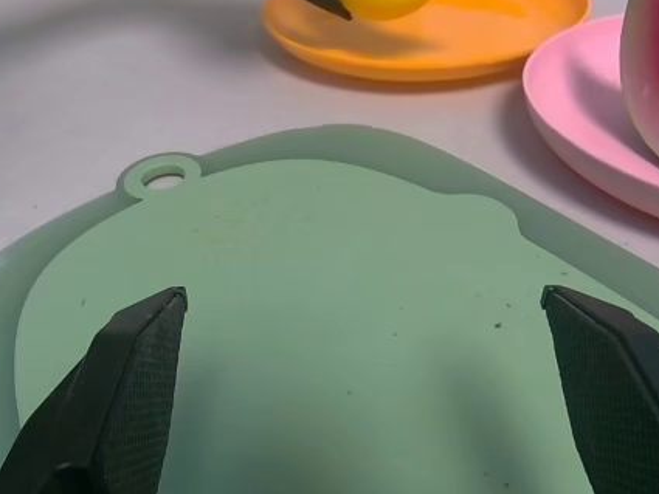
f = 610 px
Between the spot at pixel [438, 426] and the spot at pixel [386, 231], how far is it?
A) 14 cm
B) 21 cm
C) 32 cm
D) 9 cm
D) 9 cm
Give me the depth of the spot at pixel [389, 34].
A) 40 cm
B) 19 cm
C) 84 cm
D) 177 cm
A) 40 cm
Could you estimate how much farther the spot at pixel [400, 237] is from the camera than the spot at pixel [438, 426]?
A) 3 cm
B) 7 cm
B) 7 cm
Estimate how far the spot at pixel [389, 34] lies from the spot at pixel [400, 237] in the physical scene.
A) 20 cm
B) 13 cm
A) 20 cm
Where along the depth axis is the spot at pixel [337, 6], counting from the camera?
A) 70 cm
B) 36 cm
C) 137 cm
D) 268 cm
B) 36 cm
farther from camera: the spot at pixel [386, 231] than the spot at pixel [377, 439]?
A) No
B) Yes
B) Yes
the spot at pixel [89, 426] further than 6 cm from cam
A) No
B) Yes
B) Yes
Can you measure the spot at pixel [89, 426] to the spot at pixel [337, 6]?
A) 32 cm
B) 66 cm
A) 32 cm
